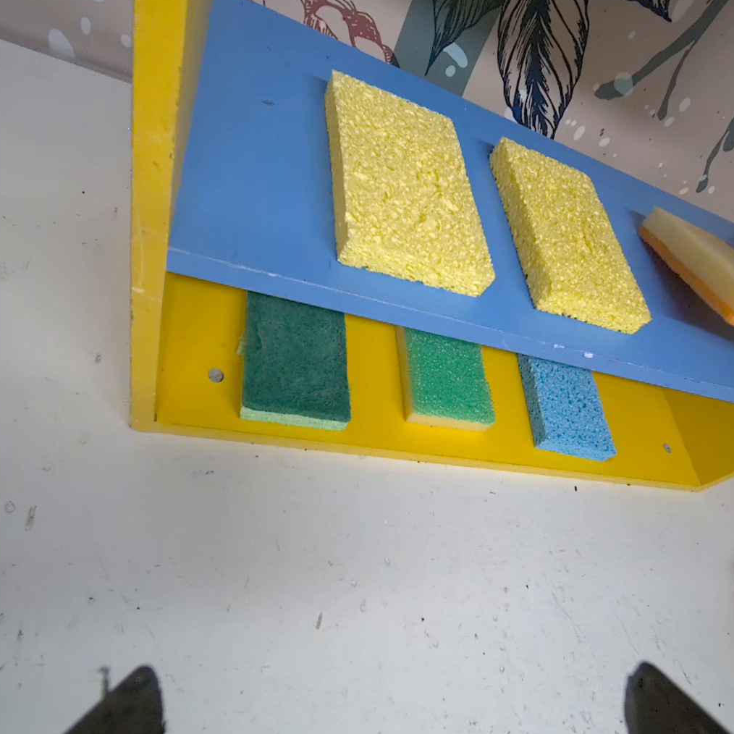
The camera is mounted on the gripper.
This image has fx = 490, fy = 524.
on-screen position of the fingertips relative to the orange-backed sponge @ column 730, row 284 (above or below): below
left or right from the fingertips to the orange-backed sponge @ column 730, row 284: right
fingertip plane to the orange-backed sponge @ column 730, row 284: 0.232 meters
